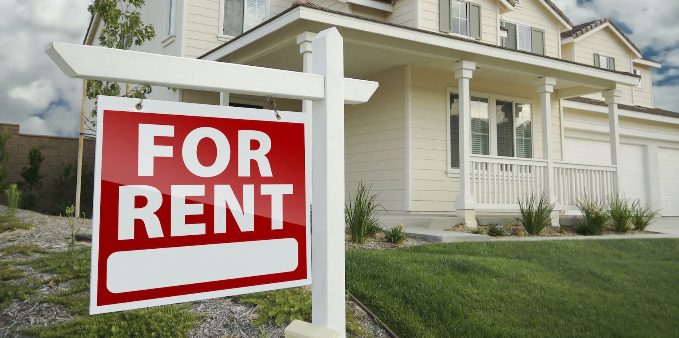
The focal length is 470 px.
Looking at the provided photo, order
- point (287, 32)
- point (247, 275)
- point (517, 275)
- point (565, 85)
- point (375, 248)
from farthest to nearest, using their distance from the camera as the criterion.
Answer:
point (565, 85), point (287, 32), point (375, 248), point (517, 275), point (247, 275)

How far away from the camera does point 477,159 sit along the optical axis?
27.6 feet

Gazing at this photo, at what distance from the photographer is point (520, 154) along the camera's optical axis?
11242 millimetres

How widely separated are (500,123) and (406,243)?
5724mm

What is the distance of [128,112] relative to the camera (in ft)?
4.98

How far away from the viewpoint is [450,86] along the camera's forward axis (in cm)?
1021

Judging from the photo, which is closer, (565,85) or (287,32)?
(287,32)

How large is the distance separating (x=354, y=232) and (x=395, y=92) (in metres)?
4.52

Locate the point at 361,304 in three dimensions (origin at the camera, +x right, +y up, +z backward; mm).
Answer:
(166, -1043, -3652)

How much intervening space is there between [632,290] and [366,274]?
9.00 feet

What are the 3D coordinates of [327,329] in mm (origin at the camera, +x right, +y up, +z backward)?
(-44, -578, -1707)

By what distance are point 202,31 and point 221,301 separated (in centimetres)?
830

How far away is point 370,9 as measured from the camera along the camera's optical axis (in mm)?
11273

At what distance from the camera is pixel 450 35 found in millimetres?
8789

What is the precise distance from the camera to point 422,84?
981 centimetres

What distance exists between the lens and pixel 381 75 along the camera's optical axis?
33.5 feet

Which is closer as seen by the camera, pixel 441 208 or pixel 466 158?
pixel 466 158

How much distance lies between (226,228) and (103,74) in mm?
628

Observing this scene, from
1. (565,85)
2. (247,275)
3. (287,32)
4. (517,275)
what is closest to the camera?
(247,275)

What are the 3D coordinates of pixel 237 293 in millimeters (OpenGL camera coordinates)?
(-349, -426, -1628)

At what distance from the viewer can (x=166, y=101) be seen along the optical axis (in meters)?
1.53

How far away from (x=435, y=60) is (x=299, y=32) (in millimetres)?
2947

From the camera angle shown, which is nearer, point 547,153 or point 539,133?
point 547,153
